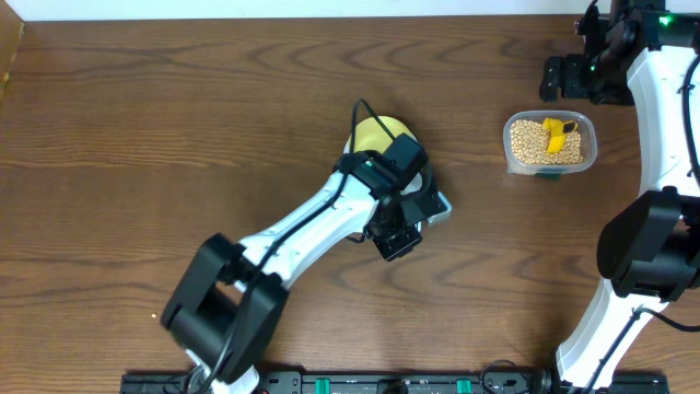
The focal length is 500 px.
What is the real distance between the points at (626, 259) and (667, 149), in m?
0.12
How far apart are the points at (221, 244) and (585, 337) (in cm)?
46.5
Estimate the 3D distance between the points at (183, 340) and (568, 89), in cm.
62.0
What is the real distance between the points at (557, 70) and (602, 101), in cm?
7.9
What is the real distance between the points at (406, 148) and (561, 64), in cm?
29.3
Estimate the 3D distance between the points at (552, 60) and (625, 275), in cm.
37.4
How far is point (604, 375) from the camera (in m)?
0.64
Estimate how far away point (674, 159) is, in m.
0.49
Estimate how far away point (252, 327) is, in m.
0.44
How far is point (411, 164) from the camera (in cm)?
68.5
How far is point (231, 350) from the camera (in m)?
0.45
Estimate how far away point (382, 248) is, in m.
0.75
